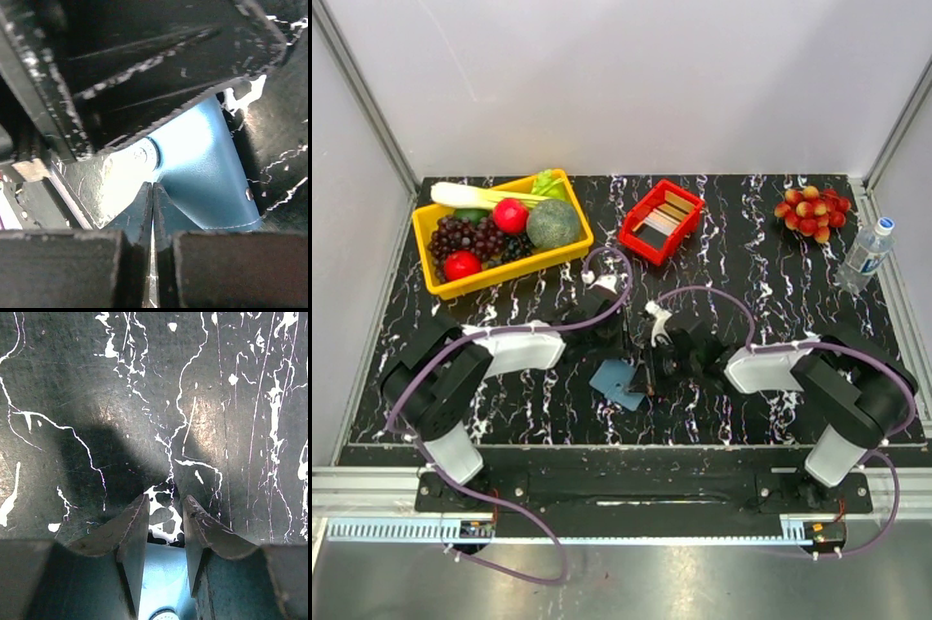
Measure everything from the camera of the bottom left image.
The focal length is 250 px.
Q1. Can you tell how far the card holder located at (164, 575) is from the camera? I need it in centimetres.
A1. 15.6

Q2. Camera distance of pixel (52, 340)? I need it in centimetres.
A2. 11.7

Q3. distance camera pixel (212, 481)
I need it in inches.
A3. 6.6

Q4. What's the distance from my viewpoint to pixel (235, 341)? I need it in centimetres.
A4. 14.8

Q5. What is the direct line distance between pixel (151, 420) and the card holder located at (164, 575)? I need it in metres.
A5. 0.096

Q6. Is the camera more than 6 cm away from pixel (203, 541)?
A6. yes

